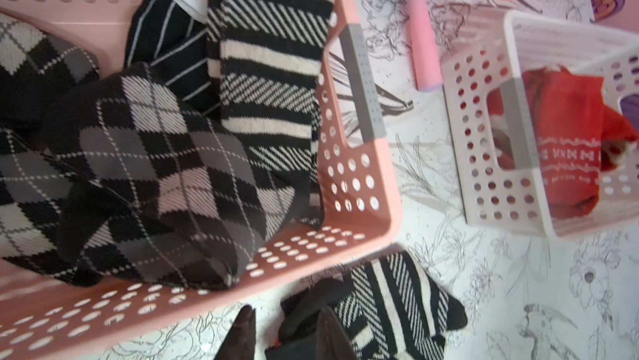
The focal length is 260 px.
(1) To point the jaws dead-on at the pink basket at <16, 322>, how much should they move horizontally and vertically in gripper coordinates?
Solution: 15.8 cm to the left; 5.1 cm down.
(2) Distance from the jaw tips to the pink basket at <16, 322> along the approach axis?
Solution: ~3.5 cm.
